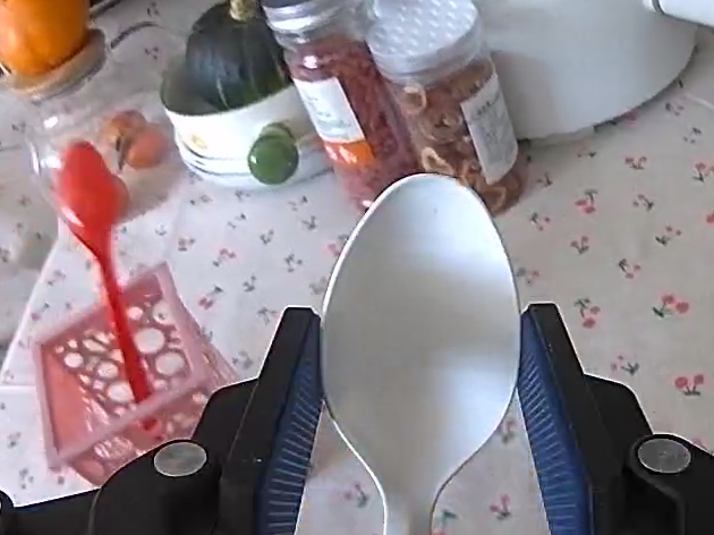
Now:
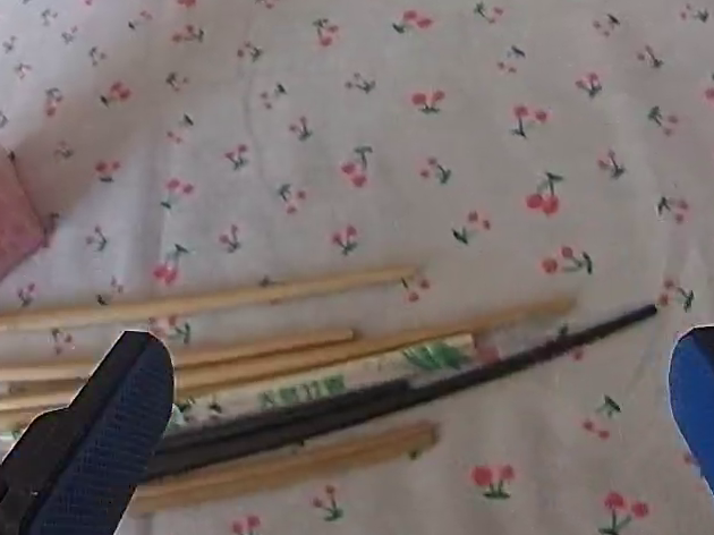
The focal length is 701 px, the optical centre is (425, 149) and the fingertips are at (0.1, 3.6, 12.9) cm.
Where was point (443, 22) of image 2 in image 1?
[699, 306]
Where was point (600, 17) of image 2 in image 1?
out of view
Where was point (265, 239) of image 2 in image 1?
[536, 511]
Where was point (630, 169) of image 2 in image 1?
out of view
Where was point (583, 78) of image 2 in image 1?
out of view
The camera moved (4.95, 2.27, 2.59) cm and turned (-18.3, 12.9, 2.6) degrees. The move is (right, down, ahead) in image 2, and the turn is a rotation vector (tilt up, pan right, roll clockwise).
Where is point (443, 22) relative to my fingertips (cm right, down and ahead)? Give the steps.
Match in image 1: (699, 306)
Lens distortion: too large to triangulate
Depth by eye: about 30.9 cm
Right of the camera = (x - centre x) * depth / focal length = (443 - 425) * 30.9 / 701 = 0.8 cm
Down from the camera = (y - centre y) * depth / focal length = (22 - 149) * 30.9 / 701 = -5.6 cm
From the fingertips = (right, down, depth) - fingertips = (0.8, -5.6, 30.9) - (0.1, 3.6, 12.9) = (0.7, -9.2, 18.0) cm
Is that point where the fingertips would close? no
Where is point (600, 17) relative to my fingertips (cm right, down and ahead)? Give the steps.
Match in image 1: out of view, so can't triangulate
Depth by eye: about 29.6 cm
Right of the camera: about 7.6 cm
Down from the camera: about -5.8 cm
From the fingertips = (right, down, depth) - fingertips = (7.6, -5.8, 29.6) - (0.1, 3.6, 12.9) = (7.5, -9.4, 16.7) cm
Is that point where the fingertips would close? no
